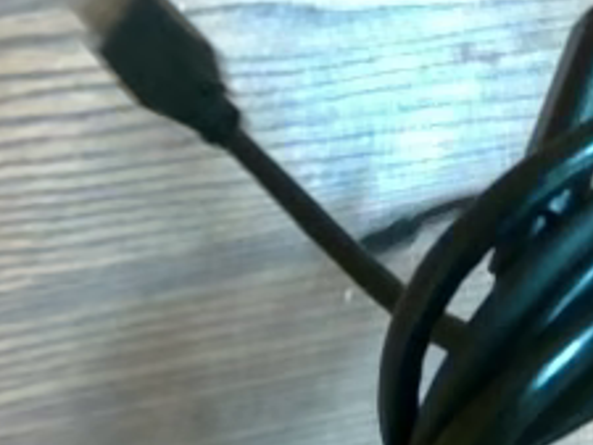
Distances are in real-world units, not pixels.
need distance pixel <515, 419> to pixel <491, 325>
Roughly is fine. It comes to 1 cm.
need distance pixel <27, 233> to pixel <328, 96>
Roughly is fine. It comes to 9 cm.
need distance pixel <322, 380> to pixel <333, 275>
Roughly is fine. It comes to 3 cm.
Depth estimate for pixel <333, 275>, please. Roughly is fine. Approximately 25 cm.
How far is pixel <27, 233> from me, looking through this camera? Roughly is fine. Estimated at 25 cm.
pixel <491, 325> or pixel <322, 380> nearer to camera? Closer: pixel <491, 325>
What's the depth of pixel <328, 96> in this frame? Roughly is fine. Roughly 25 cm.
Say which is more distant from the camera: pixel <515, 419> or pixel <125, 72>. Pixel <125, 72> sits farther back.
